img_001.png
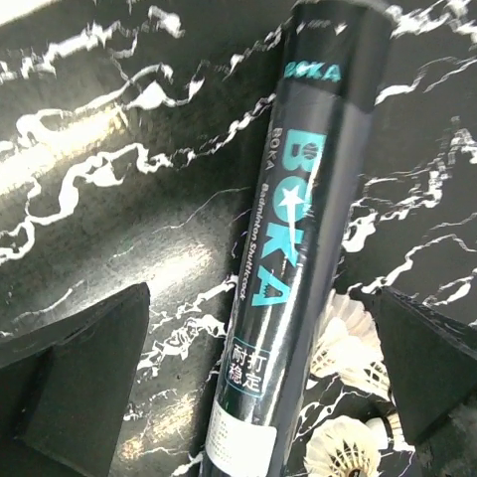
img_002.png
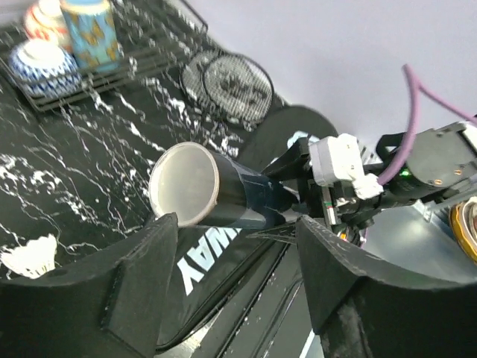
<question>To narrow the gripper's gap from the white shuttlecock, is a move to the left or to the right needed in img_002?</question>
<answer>left</answer>
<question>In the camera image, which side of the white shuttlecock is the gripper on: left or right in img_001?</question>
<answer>left</answer>
